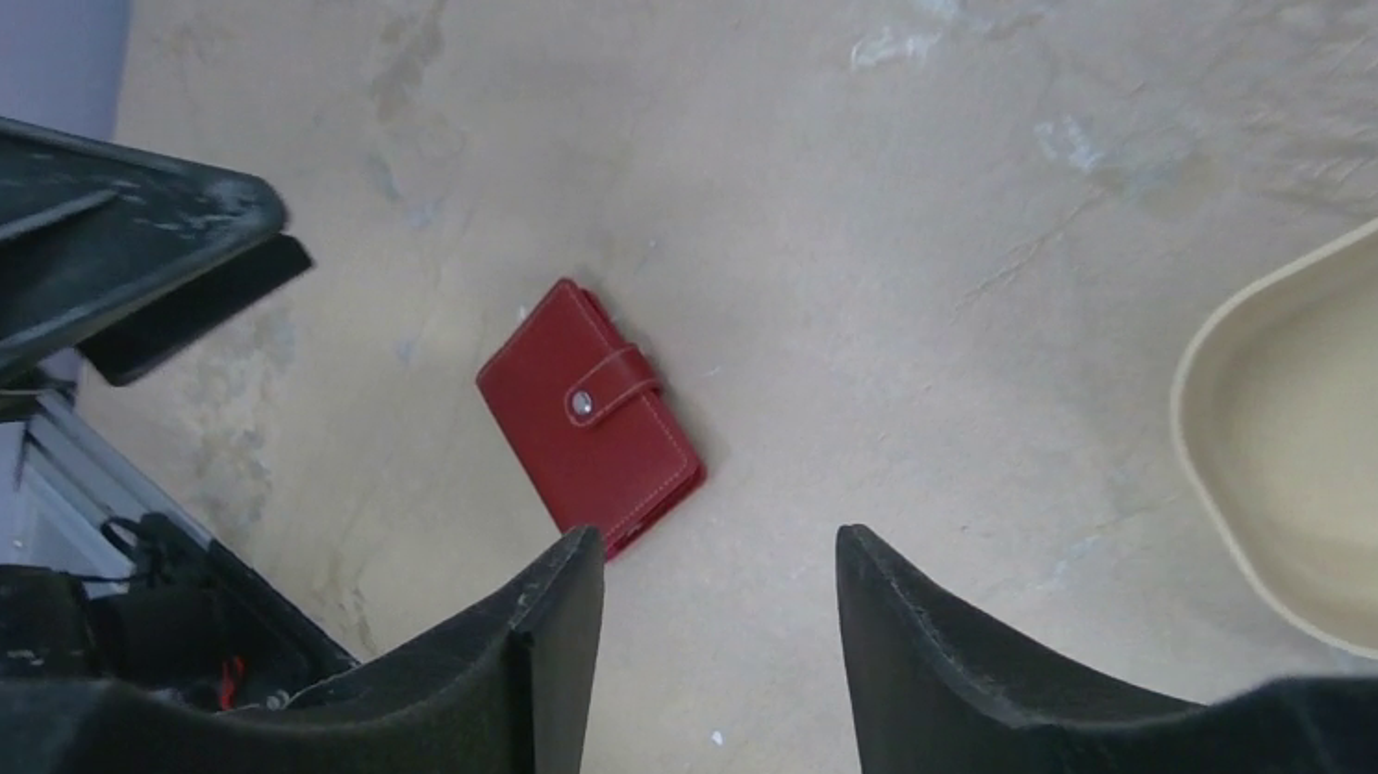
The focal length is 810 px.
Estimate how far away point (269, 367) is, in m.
0.481
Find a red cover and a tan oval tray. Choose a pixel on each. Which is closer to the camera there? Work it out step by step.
Red cover: pixel (571, 387), depth ≈ 34.4 cm
Tan oval tray: pixel (1336, 380), depth ≈ 22.9 cm
Comparison: 22.9 < 34.4
Closer to the camera: tan oval tray
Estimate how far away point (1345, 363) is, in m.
0.227
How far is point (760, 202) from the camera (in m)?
0.315
